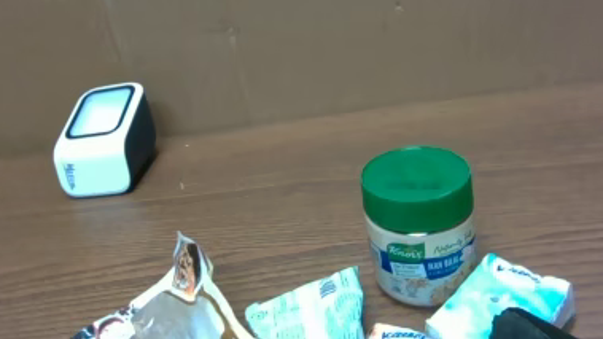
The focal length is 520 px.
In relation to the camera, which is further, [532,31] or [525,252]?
[532,31]

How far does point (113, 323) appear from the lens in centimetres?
33.5

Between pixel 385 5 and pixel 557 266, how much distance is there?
1.078 ft

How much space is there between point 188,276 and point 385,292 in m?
0.132

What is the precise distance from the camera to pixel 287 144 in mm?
597

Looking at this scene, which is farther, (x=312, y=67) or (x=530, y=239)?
(x=312, y=67)

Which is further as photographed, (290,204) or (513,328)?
(290,204)

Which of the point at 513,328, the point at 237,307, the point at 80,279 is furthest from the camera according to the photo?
the point at 80,279

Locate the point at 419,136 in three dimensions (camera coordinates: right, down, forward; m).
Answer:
(0.120, -0.035, 0.553)

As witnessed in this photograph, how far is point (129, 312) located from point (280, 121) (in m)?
0.364

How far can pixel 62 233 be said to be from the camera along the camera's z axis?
0.509 meters

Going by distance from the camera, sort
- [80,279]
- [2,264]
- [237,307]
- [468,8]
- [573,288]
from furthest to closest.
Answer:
[468,8] > [2,264] > [80,279] > [237,307] > [573,288]

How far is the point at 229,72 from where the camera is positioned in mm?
631

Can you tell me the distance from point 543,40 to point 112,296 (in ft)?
1.647

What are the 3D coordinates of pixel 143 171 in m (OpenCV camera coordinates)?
(-0.189, 0.002, 0.602)

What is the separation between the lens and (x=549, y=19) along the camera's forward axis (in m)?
0.561

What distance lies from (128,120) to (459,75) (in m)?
0.376

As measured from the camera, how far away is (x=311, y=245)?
0.422 meters

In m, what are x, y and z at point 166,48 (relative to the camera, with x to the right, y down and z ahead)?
(-0.170, -0.151, 0.625)

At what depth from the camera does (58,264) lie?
46.0cm

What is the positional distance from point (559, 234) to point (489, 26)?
271mm

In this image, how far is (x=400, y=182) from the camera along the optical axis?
0.325 m

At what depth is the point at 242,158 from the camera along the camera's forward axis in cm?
58.4
